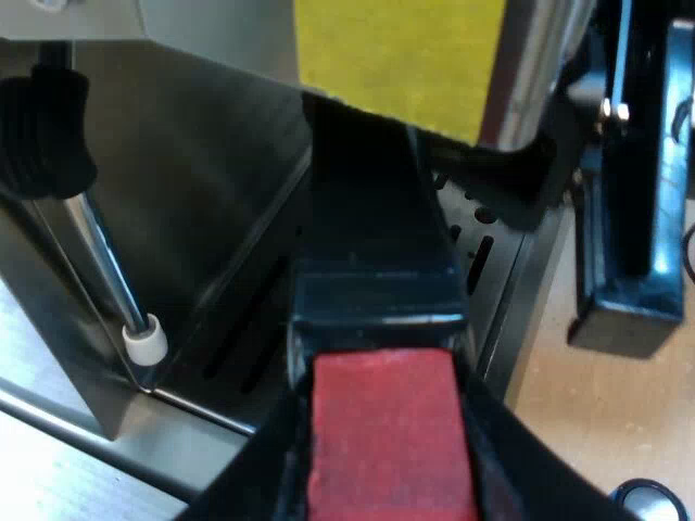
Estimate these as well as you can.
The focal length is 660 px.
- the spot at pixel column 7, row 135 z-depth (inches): 5.4
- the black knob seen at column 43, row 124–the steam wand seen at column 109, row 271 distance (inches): 2.2
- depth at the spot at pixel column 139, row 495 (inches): 8.9
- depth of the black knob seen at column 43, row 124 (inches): 5.7
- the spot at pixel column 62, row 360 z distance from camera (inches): 7.9
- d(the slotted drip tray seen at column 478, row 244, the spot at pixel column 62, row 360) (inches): 7.0
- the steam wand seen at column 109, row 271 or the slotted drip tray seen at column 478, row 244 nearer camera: steam wand
